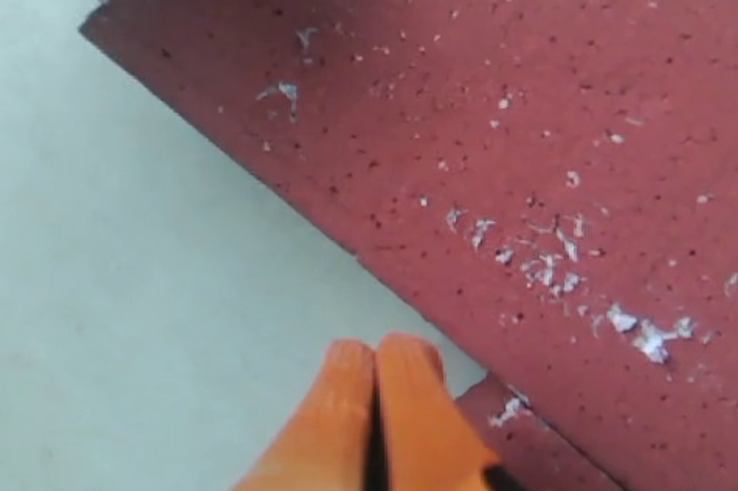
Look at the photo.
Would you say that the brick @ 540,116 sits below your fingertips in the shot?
no
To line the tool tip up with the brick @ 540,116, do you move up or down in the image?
up
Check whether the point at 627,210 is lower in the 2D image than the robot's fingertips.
no
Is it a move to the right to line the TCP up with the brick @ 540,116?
yes
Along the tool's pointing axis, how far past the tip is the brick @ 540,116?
~5.8 cm
